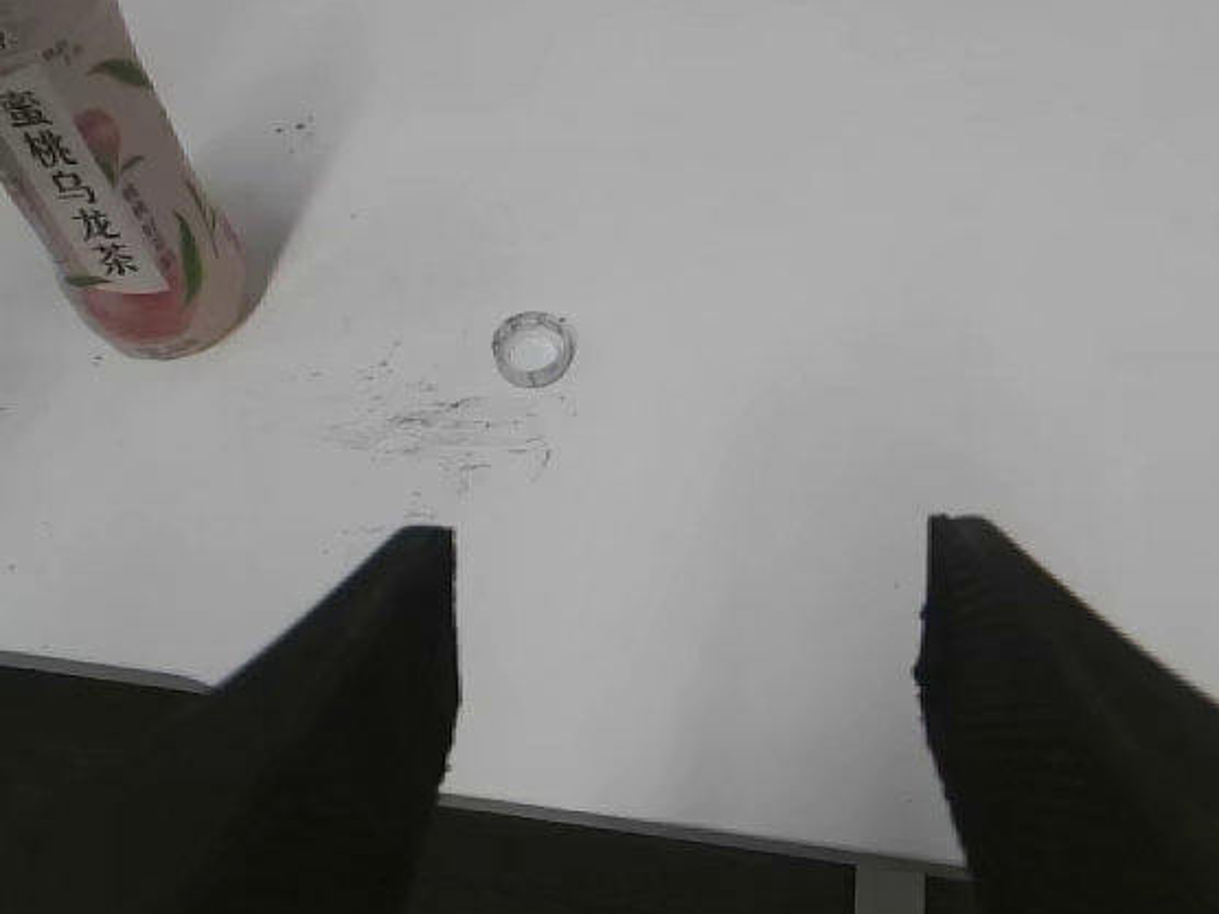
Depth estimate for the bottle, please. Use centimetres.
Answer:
36.3
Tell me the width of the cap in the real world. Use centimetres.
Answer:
3.4
